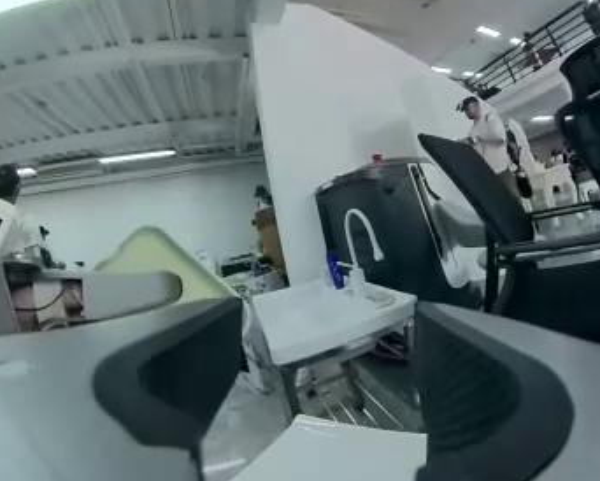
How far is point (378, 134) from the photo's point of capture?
2.60 meters

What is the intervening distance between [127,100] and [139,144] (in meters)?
1.22

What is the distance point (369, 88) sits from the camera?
2588 mm

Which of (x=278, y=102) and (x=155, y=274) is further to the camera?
(x=278, y=102)

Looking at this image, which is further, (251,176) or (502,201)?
(251,176)

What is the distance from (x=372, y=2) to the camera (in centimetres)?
424.4

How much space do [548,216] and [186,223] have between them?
4.98 meters

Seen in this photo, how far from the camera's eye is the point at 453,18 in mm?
4088

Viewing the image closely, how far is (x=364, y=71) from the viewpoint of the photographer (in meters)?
2.58

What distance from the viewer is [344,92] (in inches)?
95.85

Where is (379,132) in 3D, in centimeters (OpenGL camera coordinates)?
(87.0, 115.2, -261.1)

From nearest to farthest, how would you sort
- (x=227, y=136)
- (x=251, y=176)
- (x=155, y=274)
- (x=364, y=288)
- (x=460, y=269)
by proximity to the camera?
(x=155, y=274), (x=364, y=288), (x=460, y=269), (x=227, y=136), (x=251, y=176)

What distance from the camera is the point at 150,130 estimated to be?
10.798 feet

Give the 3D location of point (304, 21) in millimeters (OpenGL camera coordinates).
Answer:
(3, 2449, -2339)

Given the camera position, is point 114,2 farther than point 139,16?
No

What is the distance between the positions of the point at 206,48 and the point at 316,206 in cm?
169.8

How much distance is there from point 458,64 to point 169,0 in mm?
7125

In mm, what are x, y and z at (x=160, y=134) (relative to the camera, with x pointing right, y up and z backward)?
(-2042, 1425, -3380)

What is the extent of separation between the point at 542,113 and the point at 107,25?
307.07 inches

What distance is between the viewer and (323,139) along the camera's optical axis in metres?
1.69

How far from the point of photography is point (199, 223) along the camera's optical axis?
4.78 metres

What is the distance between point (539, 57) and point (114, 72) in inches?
278.92

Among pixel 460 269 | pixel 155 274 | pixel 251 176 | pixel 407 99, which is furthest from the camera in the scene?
pixel 251 176
